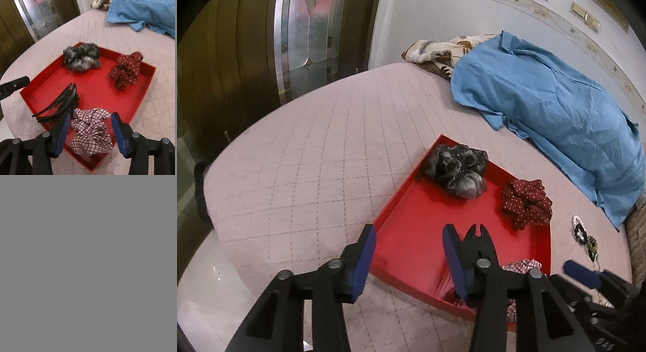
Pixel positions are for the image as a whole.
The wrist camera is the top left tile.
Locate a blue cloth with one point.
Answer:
[174, 2]

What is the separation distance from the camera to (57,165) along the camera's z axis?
0.493 feet

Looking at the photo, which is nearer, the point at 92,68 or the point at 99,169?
the point at 99,169

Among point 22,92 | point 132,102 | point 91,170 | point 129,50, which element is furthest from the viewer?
point 129,50

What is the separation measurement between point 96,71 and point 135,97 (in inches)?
4.53

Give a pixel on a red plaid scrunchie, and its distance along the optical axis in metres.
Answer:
(90, 131), 0.142 metres

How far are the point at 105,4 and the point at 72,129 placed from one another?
69.1 centimetres

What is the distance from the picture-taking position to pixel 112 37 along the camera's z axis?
1.189ft

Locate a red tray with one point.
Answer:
(50,77)

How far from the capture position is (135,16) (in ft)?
1.246

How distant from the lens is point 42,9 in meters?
0.684

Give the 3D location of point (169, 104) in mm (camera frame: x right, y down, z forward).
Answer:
(175, 37, 172)

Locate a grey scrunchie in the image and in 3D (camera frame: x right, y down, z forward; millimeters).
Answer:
[81, 57], at (-14, -72, 251)

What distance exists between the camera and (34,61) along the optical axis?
385 mm

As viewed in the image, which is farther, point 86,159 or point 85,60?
point 85,60

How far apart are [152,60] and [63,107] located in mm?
264

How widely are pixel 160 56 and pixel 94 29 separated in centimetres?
30.9

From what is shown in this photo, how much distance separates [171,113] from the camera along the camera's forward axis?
0.160 m

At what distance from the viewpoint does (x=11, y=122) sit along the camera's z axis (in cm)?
23.3

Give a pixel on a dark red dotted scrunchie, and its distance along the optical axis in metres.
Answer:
[126,71], 0.178 metres

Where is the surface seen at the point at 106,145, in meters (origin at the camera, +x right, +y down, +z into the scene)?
(0.026, 0.078, 0.125)

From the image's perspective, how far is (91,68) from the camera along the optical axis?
0.878ft
